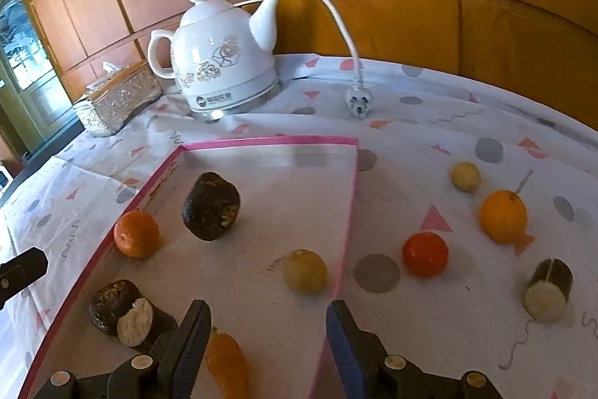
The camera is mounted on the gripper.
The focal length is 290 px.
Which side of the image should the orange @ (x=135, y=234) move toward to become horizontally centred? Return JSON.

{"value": "right"}

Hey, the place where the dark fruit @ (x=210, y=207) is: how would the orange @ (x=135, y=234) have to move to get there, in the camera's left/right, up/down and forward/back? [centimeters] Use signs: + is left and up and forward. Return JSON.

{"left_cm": -6.3, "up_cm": 1.8, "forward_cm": -1.2}

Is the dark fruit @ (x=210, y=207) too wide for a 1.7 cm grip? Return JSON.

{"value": true}

